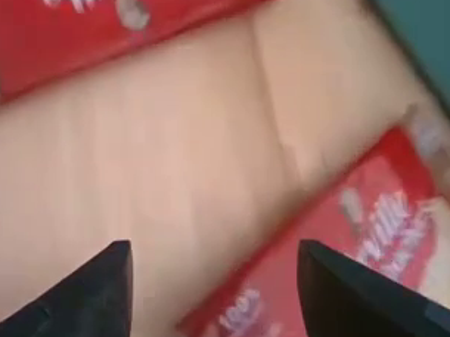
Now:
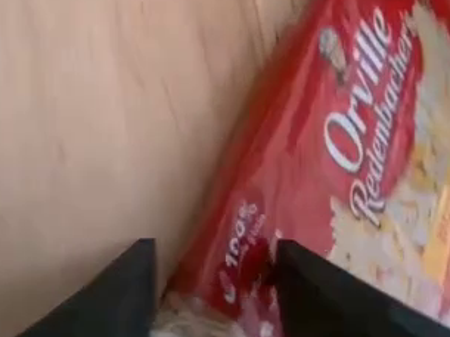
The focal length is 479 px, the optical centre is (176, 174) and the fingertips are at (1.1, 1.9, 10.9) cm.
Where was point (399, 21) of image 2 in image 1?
[418, 206]
